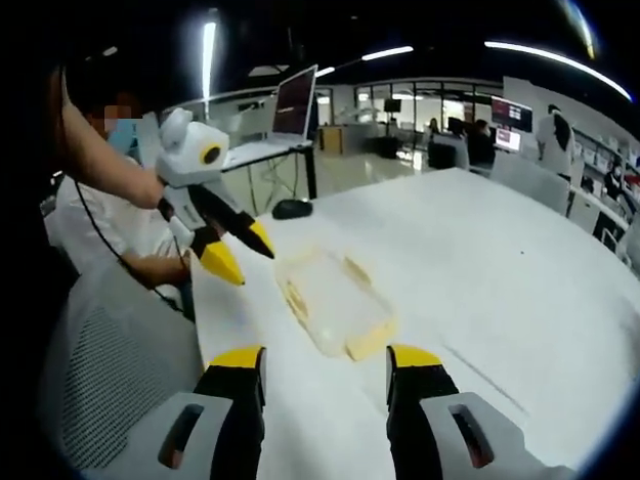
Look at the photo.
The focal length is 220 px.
- depth reading for the container at (332, 300): 29 cm.
- the open laptop at (295, 101) depth estimate: 59 cm.
- viewer distance to the spot at (285, 247): 41 cm.
- range to the dark mouse at (292, 208): 51 cm.
- the spot at (441, 137) depth estimate: 340 cm.
- the spot at (224, 225) depth value: 25 cm.
- depth order the spot at (328, 70) vs the spot at (174, 184) - farther: The spot at (328, 70).
